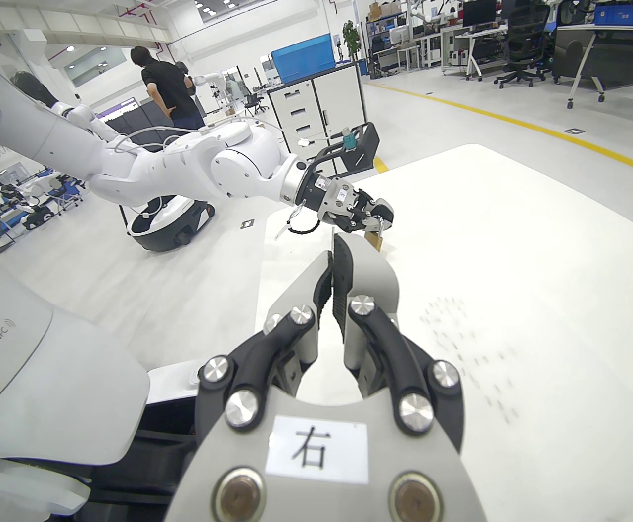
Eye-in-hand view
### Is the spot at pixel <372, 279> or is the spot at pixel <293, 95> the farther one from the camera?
The spot at pixel <293, 95>

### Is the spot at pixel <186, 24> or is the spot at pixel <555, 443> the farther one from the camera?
The spot at pixel <186, 24>

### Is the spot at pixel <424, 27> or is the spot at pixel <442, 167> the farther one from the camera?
The spot at pixel <424, 27>

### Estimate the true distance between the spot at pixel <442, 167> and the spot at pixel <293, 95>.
Approximately 185.8 cm

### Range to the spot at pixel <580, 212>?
Approximately 34.0 cm

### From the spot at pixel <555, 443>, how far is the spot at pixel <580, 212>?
Approximately 34.1 cm

